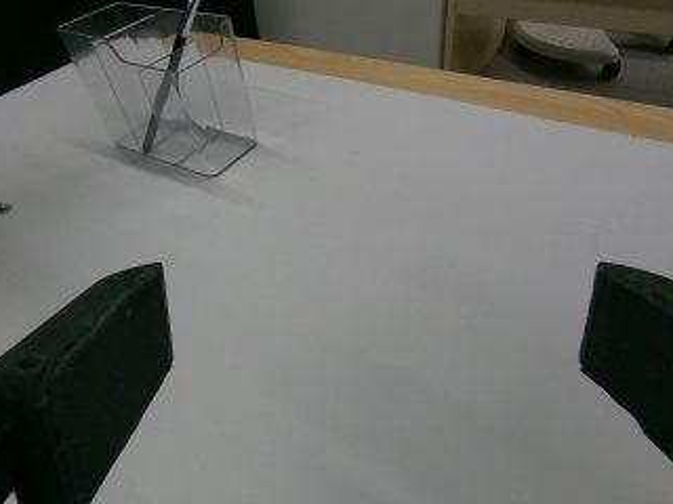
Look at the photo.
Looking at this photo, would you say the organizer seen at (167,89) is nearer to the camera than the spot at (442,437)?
No.
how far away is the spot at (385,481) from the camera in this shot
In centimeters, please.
It's 18.8 cm away.
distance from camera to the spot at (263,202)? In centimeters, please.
Looks like 32.7 cm.
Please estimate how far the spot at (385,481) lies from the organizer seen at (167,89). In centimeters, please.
~27.3 cm
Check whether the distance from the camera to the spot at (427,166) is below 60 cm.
Yes.
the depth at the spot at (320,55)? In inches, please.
Close to 21.6 in.
